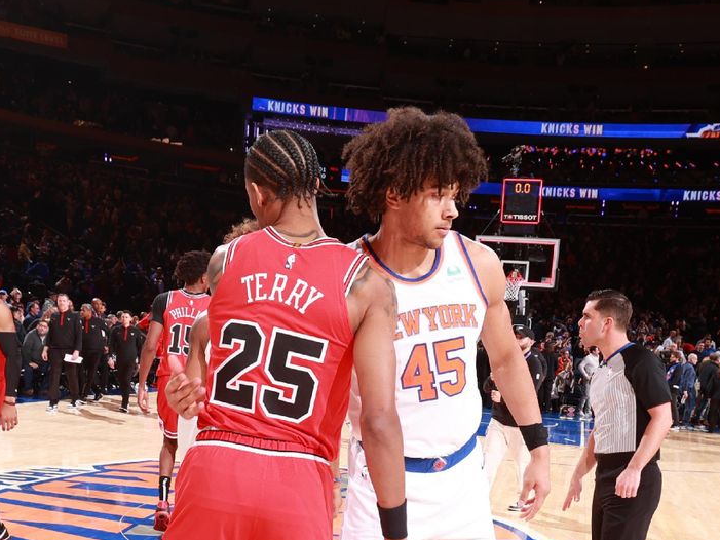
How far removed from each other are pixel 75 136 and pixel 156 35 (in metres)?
4.95

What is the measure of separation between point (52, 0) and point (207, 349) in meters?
28.9

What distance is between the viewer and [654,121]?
29.1 metres

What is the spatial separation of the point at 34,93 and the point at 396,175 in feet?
91.5

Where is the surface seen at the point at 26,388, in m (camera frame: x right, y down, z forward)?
(-6.54, 2.33, 15.11)

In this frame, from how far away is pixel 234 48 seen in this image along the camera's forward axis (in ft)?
97.2

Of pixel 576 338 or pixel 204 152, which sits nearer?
pixel 576 338

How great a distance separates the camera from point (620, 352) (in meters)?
4.41

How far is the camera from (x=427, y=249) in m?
3.18

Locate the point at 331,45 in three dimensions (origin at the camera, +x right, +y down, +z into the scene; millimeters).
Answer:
(-1104, -8639, 29628)

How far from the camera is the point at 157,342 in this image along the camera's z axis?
6999 mm

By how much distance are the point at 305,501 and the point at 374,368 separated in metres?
0.43

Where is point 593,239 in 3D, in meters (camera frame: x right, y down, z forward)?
(8.94, -1.16, 29.20)

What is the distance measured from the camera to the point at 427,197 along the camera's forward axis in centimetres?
304

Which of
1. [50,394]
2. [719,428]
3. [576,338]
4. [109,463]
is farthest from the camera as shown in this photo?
[576,338]

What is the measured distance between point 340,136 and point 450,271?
27133 mm

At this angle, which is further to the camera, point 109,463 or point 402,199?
point 109,463

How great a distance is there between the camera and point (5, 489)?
754cm

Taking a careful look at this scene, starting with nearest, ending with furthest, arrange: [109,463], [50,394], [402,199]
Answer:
1. [402,199]
2. [109,463]
3. [50,394]

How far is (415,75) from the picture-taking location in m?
30.2

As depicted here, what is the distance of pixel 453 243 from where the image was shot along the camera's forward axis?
128 inches

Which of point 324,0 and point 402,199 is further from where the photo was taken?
point 324,0

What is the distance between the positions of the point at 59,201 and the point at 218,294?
76.2ft
